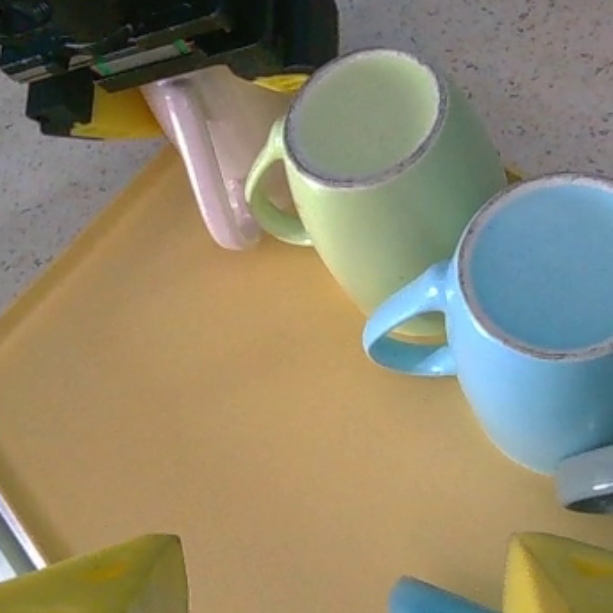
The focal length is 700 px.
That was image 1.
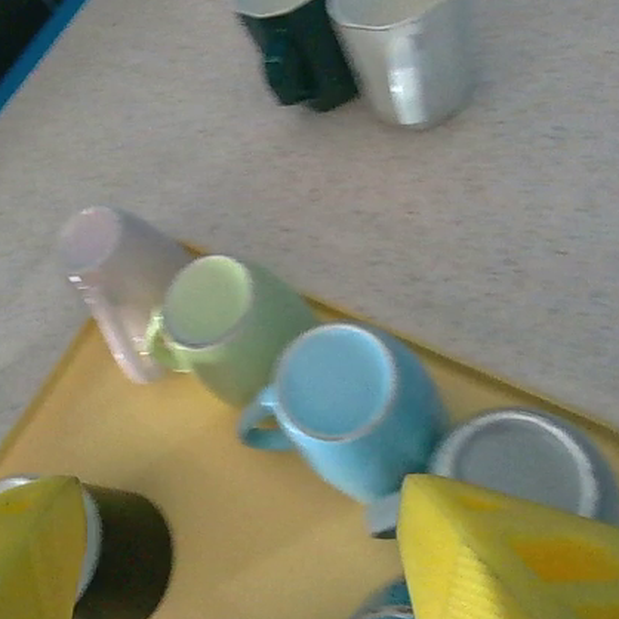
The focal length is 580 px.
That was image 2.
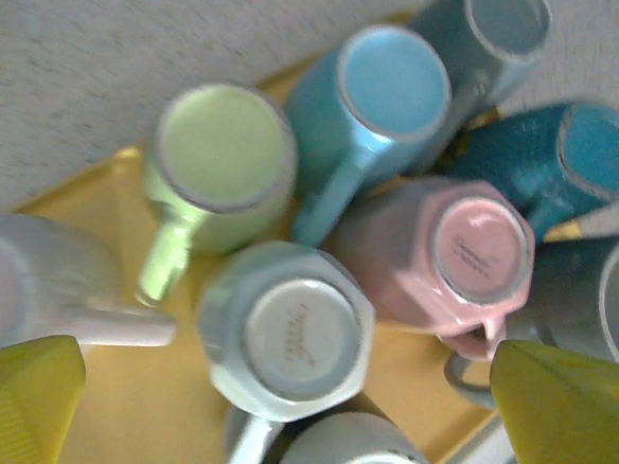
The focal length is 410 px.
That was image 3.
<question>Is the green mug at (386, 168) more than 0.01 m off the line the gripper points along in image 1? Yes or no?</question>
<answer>yes</answer>
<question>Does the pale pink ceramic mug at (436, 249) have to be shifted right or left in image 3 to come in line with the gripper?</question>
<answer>left</answer>
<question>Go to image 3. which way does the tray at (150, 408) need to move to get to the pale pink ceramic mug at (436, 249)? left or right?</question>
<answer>right</answer>
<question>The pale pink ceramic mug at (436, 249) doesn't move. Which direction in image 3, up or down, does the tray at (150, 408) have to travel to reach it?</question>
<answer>up</answer>
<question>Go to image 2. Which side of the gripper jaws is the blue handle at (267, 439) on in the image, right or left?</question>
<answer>right</answer>
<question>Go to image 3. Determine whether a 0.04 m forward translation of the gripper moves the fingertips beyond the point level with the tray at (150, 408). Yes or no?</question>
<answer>no</answer>
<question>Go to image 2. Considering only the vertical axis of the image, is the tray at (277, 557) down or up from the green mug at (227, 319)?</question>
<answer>down</answer>
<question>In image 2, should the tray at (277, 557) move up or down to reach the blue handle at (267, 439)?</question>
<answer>up</answer>
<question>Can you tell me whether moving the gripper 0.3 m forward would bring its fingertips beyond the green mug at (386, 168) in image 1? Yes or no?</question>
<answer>yes</answer>
